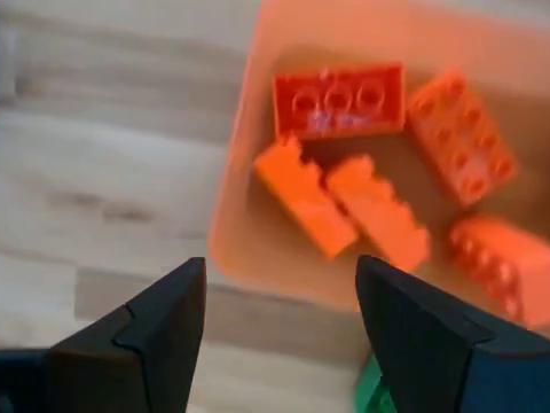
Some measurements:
Q1. Along the viewing direction, how far away is the small red-orange studded plastic brick seen at x=453, y=125? No need to be exact. Reply in plain English.
A1. Approximately 18 centimetres.

Q2. Please tell me how long the small red-orange studded plastic brick seen at x=453, y=125 is. No need to be exact. Reply in plain English.
A2. around 6 centimetres

Q3. Between the orange bin seen at x=536, y=70 and the red-orange block seen at x=513, y=263, which is nearer the lens? Reply in plain English.
A3. Should be the red-orange block.

